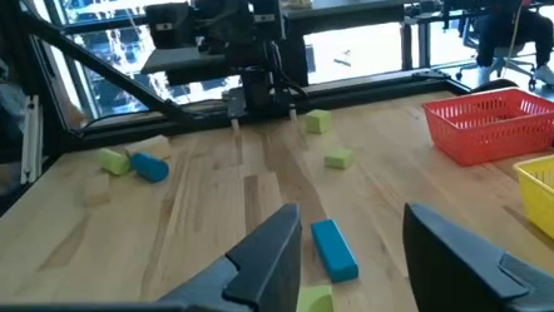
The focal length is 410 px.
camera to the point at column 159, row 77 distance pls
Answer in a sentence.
Judging by eye, the point at column 159, row 77 is 115.4 cm from the camera.
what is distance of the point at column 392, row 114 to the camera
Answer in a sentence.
From where the picture was taken, the point at column 392, row 114 is about 67.4 cm away.
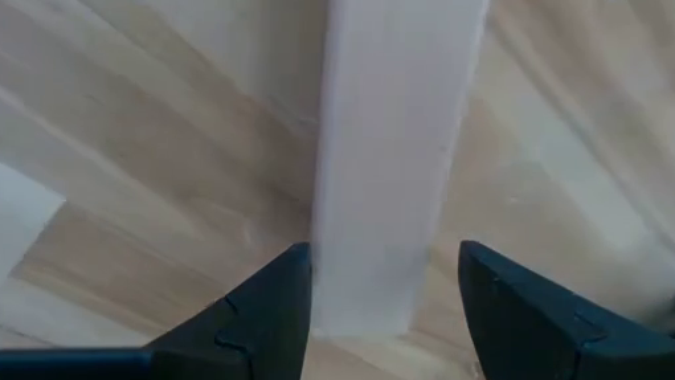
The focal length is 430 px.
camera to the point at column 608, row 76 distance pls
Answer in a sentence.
Judging by eye, the point at column 608, row 76 is 12.0 cm from the camera.
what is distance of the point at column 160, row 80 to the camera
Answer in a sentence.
From where the picture was taken, the point at column 160, row 80 is about 10.4 cm away.
